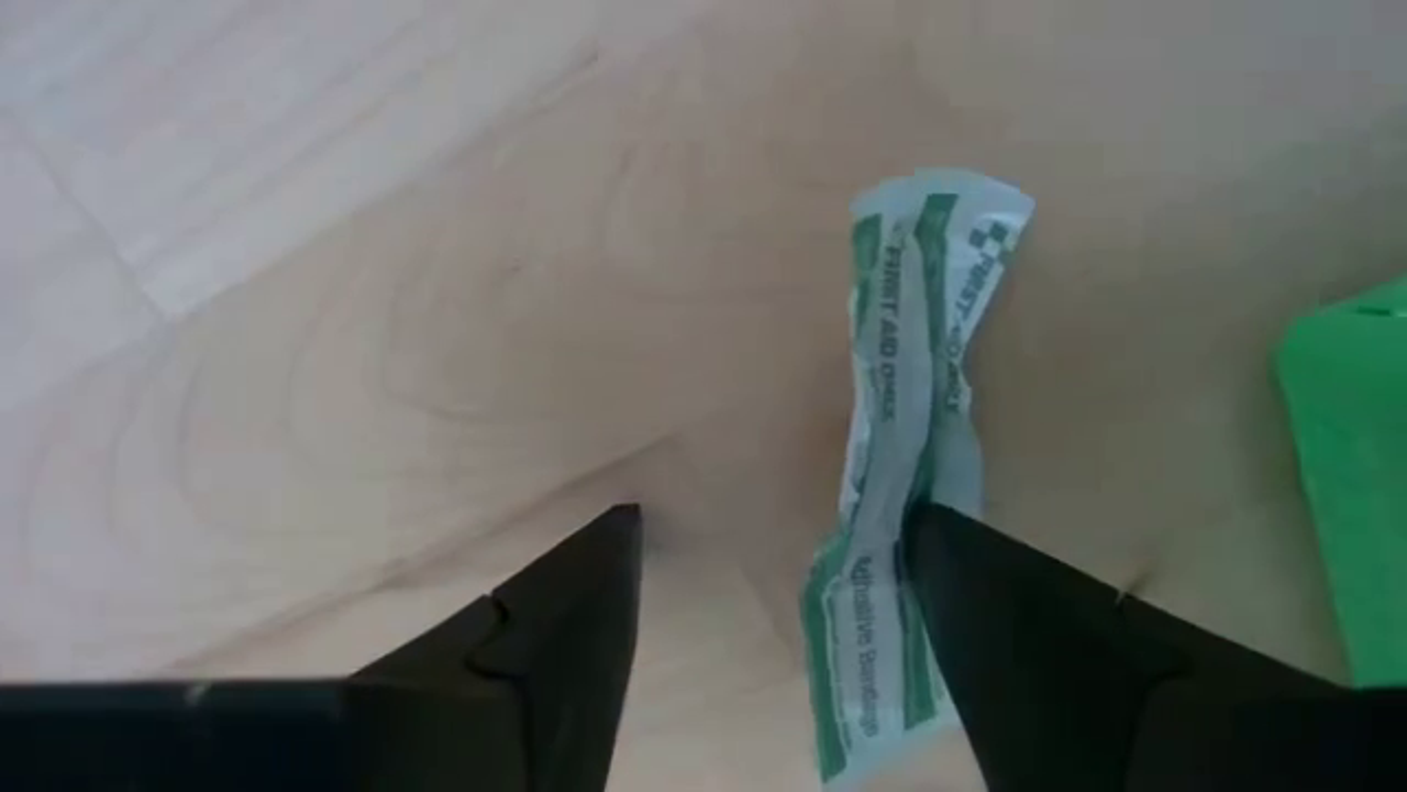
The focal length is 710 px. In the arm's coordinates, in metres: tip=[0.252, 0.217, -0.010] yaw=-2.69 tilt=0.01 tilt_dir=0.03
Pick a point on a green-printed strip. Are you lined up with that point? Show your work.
Green-printed strip: pixel (895, 474)
Going straight down, the gripper lands at: (775, 527)
Offset right in the image ≈ 0.015 m
Offset up in the image ≈ 0.014 m
Image right, in the arm's axes = (cos(yaw), sin(yaw)) = (cos(-2.69), sin(-2.69)) = (-0.900, -0.436)
Image up, in the arm's axes = (-sin(yaw), cos(yaw)) = (0.436, -0.900)
Move = offset right · image right + offset up · image up = 0.015 · (-0.900, -0.436) + 0.014 · (0.436, -0.900) = (-0.007, -0.019) m
New position = tip + move = (0.252, 0.217) + (-0.007, -0.019) = (0.245, 0.198) m
Length of the move = √((-0.007)² + (-0.019)²) = 0.02025 m
Lined up (within 0.02 m)? 0.02025 ≥ 0.02, so no
